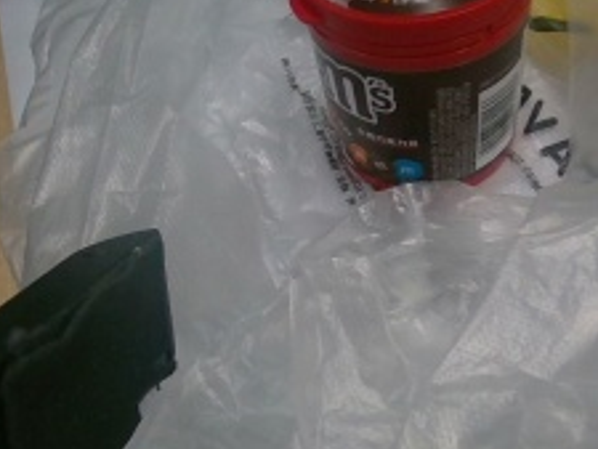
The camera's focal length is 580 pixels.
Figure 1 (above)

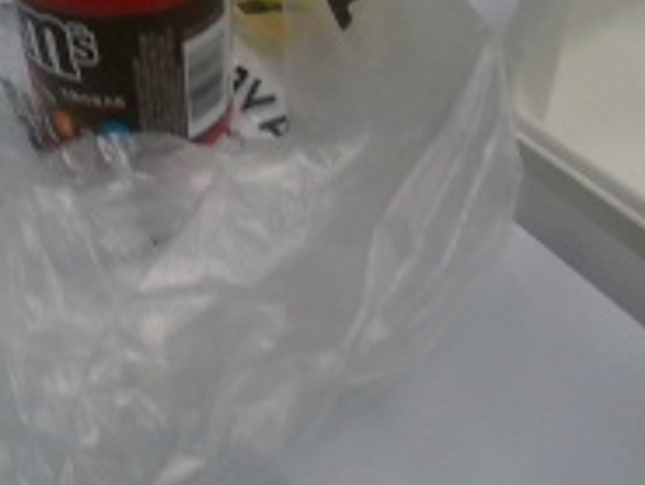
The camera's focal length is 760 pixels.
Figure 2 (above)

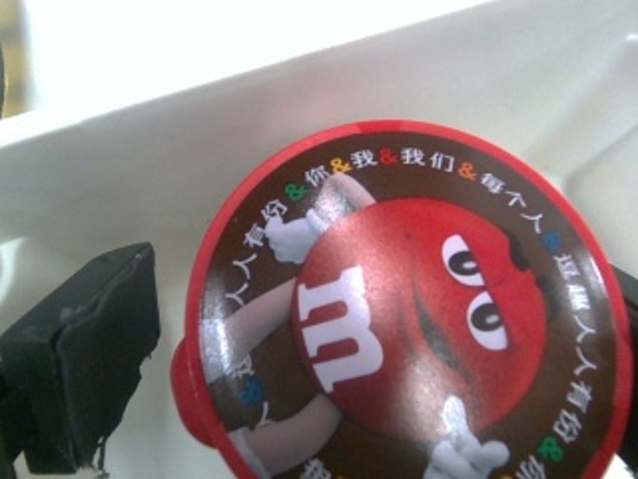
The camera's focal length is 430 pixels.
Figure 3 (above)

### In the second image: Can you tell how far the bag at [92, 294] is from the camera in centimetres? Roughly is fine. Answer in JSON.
{"answer_cm": 17}

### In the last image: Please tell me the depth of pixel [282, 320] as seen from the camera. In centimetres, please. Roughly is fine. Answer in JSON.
{"answer_cm": 6}

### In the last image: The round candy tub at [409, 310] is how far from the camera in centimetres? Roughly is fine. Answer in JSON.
{"answer_cm": 6}

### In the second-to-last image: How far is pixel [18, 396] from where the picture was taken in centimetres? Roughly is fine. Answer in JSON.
{"answer_cm": 15}

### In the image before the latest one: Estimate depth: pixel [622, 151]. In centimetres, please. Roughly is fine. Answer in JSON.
{"answer_cm": 25}

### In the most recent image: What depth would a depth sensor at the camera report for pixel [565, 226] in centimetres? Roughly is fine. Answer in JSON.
{"answer_cm": 7}

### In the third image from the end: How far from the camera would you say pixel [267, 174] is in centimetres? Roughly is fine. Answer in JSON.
{"answer_cm": 20}

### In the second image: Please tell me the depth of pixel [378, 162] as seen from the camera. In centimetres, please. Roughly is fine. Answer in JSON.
{"answer_cm": 19}

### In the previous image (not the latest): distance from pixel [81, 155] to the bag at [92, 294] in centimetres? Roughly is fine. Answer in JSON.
{"answer_cm": 4}

